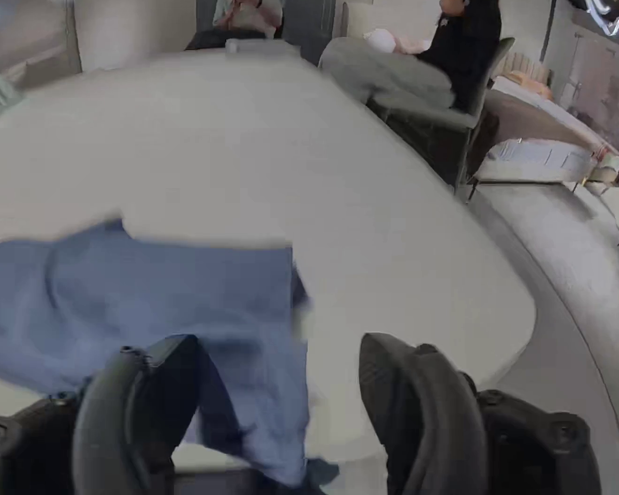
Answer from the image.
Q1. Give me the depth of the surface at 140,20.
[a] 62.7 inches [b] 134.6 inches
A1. [a]

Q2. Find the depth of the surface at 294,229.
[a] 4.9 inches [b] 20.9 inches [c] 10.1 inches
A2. [c]

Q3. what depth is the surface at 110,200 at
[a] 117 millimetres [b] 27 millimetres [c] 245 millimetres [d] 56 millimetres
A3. [c]

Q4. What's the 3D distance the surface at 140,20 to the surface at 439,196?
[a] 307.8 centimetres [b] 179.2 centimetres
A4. [a]

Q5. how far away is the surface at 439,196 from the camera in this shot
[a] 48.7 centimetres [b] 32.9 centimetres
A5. [b]

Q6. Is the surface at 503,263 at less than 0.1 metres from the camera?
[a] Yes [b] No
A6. [b]

